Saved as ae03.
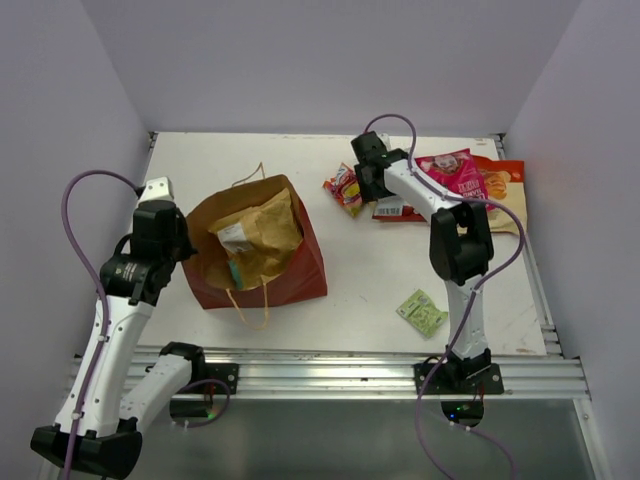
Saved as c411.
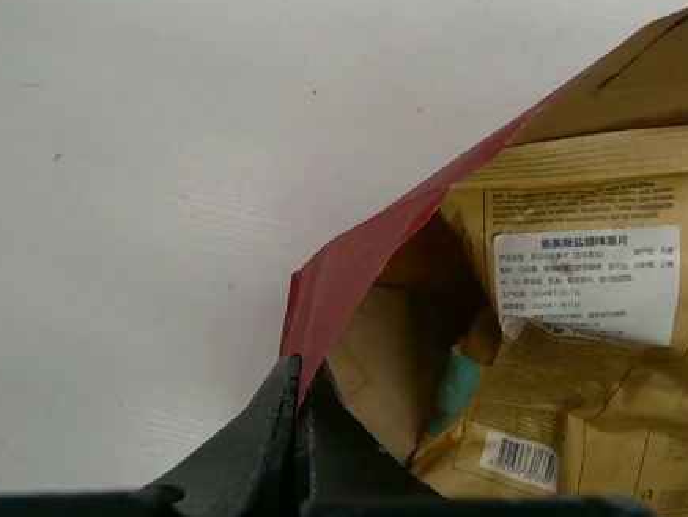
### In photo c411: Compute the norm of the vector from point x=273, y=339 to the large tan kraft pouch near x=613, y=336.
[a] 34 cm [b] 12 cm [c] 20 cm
[c]

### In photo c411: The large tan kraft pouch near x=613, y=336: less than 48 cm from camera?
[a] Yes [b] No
[a]

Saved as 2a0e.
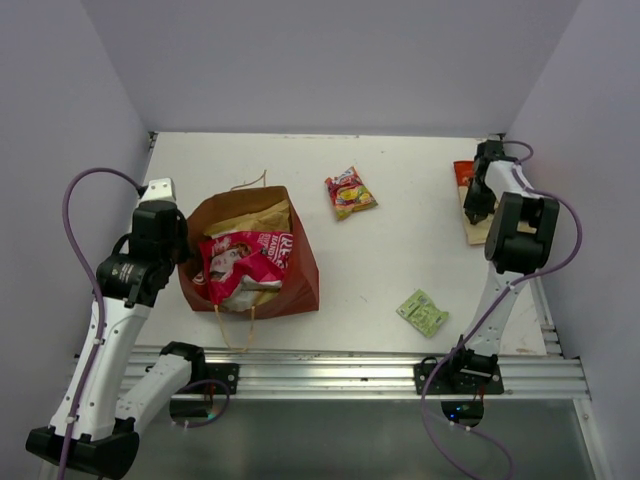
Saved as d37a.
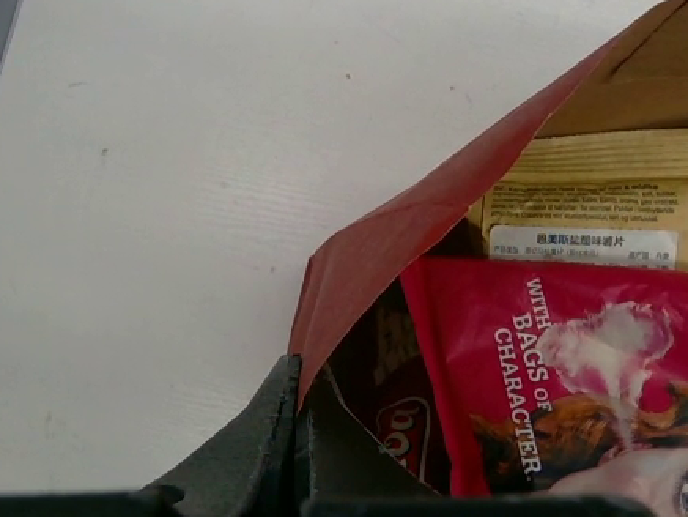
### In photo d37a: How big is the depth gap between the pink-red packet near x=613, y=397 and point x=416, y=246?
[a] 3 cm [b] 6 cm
[b]

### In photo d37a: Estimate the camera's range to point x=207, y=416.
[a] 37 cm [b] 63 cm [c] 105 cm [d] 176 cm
[a]

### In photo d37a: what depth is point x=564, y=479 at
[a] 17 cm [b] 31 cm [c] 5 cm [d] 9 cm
[a]

